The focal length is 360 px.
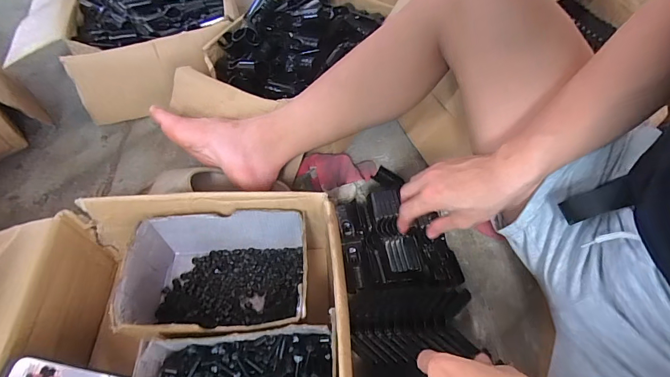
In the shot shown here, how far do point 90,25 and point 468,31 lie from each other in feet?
2.450

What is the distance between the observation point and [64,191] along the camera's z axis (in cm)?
62.7

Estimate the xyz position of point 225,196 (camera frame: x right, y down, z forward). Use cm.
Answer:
(-13.8, 1.0, 45.6)

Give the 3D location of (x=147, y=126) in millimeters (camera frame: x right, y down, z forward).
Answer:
(-366, -120, 710)

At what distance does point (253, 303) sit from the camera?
494mm

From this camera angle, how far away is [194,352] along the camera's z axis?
396mm

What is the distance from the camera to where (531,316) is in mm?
499

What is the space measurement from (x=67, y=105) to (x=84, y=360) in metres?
0.543

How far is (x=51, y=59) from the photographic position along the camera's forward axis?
836 millimetres

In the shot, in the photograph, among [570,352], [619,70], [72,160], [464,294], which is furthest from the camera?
[72,160]

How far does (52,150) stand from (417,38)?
67.7 cm

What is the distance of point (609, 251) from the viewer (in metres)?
0.368

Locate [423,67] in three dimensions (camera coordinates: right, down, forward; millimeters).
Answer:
(120, -164, 494)

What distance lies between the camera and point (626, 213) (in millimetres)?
354

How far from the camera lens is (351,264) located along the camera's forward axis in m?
0.492

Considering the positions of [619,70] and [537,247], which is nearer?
[619,70]

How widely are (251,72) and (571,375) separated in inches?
23.49

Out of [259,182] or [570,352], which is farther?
[259,182]

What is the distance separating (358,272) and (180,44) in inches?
20.85

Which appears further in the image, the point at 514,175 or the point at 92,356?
the point at 92,356

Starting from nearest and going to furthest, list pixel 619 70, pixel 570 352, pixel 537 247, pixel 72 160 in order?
pixel 619 70, pixel 570 352, pixel 537 247, pixel 72 160

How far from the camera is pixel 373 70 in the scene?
49.0 cm

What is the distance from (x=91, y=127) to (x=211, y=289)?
0.450 meters
